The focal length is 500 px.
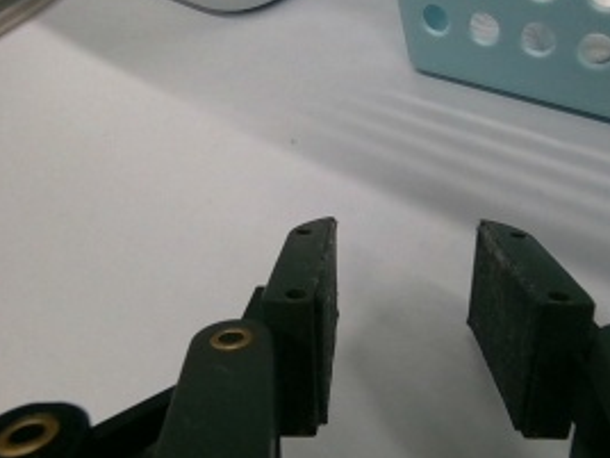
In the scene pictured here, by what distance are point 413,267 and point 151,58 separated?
150 millimetres

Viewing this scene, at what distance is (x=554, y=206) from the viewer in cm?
11.9

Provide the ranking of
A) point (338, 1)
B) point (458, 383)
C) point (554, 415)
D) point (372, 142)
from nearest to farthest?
1. point (554, 415)
2. point (458, 383)
3. point (372, 142)
4. point (338, 1)

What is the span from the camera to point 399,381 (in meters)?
0.107

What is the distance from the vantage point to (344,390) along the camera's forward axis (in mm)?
110

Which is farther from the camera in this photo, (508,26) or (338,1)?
(338,1)

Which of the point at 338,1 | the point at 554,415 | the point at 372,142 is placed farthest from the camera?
the point at 338,1

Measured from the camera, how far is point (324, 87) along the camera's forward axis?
171mm

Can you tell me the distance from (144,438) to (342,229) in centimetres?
8.0

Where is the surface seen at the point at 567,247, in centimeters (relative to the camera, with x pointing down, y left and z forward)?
(0.4, -6.3, 11.1)

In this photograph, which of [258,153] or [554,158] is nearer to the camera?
[554,158]

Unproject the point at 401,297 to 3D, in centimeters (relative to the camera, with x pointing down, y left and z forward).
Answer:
(1.7, -2.4, 11.8)

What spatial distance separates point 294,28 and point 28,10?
0.154 m

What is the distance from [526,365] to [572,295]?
0.040 ft

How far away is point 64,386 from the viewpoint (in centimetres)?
13.4

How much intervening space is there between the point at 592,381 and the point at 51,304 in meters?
0.143

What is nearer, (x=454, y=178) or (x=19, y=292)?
(x=454, y=178)

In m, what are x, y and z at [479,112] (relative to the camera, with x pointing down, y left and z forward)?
(-0.035, -0.052, 0.144)

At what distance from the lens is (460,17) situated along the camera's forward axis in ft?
0.428

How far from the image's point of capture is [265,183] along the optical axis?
0.502ft

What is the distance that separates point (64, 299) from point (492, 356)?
0.121 metres

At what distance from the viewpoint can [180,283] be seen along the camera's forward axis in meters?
0.141

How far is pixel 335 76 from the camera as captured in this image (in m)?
0.172
